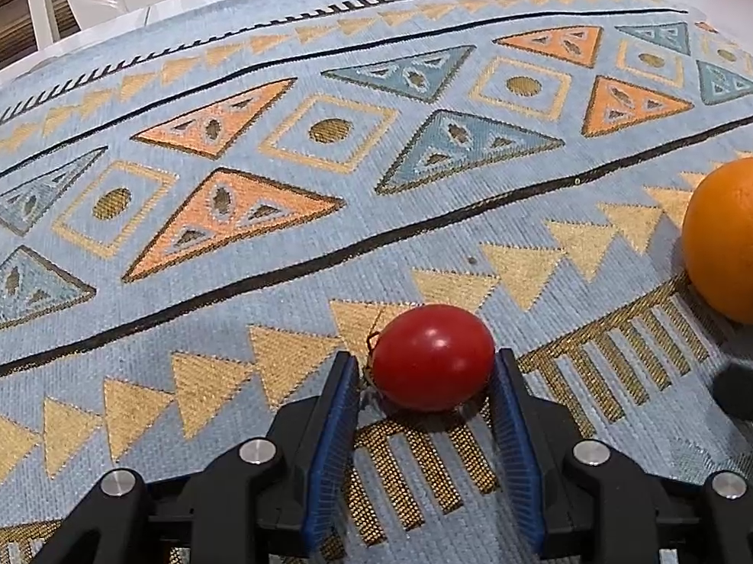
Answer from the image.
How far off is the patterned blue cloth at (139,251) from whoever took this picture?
~15.4 centimeters
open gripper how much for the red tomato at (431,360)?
~3.0 centimeters
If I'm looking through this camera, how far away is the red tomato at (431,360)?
~10.9 centimeters
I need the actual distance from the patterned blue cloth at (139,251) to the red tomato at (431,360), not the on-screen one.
~11.9 centimeters
